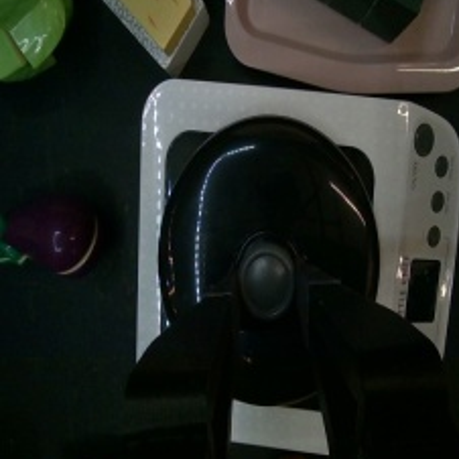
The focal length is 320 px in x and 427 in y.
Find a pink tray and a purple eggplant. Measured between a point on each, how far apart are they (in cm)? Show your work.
Pink tray: at (346, 59), depth: about 19.0 cm
Purple eggplant: at (51, 232), depth: about 17.4 cm
Gap across the image: about 18.4 cm
Depth gap = 19.0 - 17.4 = 1.6 cm
Total distance = sqrt(gap across the image^2 + depth gap^2) = sqrt(18.4^2 + 1.6^2) = 18.5 cm
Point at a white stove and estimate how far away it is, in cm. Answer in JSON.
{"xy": [183, 120], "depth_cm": 17.0}
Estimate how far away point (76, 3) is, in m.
0.20
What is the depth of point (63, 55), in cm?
20.0
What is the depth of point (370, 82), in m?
0.19
